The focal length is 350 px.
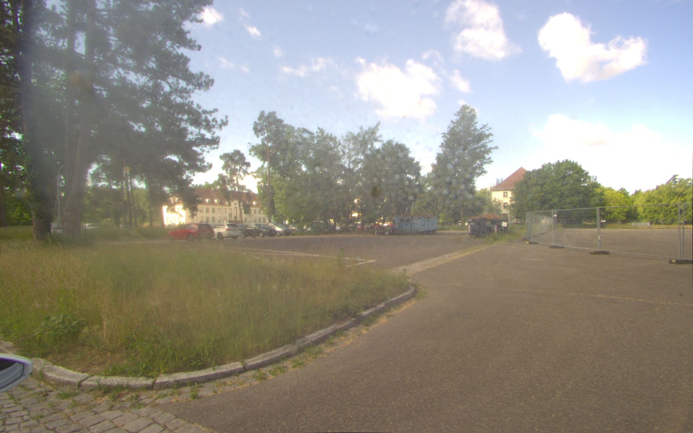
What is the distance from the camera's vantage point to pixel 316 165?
3707cm

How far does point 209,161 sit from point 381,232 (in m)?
16.2

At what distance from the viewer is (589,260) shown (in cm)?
1333

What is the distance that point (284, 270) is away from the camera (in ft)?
24.0

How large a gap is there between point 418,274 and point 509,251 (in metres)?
9.07

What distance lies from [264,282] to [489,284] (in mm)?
5498

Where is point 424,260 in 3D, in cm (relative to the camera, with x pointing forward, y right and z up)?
(1418, 309, -145)

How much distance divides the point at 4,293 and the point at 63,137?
1991 centimetres

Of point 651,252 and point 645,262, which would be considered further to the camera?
point 651,252

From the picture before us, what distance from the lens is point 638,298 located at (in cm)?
693

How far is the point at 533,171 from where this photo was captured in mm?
71861

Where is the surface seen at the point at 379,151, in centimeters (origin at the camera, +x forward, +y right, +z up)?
(3285, 302, 638)

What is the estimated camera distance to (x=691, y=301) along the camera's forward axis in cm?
672

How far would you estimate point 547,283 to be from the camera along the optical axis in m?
8.62

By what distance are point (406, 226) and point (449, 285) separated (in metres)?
25.6

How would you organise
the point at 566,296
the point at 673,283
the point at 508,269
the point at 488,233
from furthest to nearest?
1. the point at 488,233
2. the point at 508,269
3. the point at 673,283
4. the point at 566,296

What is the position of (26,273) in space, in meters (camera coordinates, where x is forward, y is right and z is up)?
(5.85, -5.28, -0.80)

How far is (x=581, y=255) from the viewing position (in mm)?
15181

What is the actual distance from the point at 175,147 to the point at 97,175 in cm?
6912

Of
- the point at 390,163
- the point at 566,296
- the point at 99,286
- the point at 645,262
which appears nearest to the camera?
the point at 99,286

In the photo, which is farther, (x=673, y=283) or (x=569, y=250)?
(x=569, y=250)

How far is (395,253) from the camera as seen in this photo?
16.0m

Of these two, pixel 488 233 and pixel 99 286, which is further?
pixel 488 233
